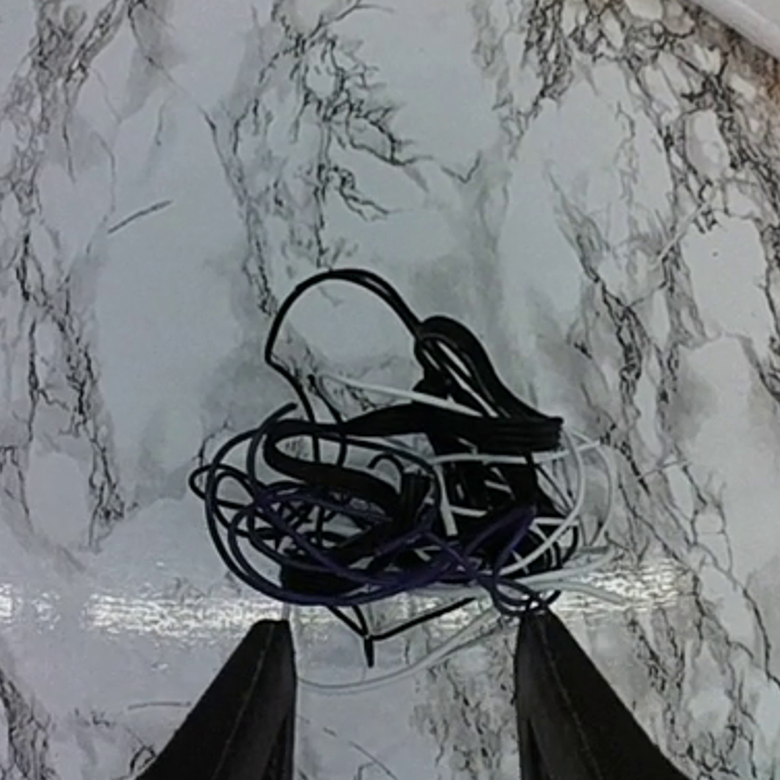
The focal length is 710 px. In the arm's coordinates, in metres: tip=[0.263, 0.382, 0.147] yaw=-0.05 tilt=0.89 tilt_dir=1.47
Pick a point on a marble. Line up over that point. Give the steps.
Marble: pixel (274, 52)
Going straight down, the gripper lands at: (380, 622)
Gap right in the picture ≈ -0.050 m
Gap up in the picture ≈ 0.239 m
Picture right, in the arm's axes = (cos(yaw), sin(yaw)) = (cos(-0.05), sin(-0.05)) = (0.999, -0.050)
Picture up, in the arm's axes = (-sin(yaw), cos(yaw)) = (0.050, 0.999)
Move = gap right × picture right + gap up × picture up = -0.050 × (0.999, -0.050) + 0.239 × (0.050, 0.999) = (-0.038, 0.241) m
New position = tip + move = (0.263, 0.382) + (-0.038, 0.241) = (0.225, 0.623) m
Length of the move = √((-0.038)² + 0.241²) = 0.244 m
Lined up to begin with (within 0.02 m)? 0.244 ≥ 0.02, so no
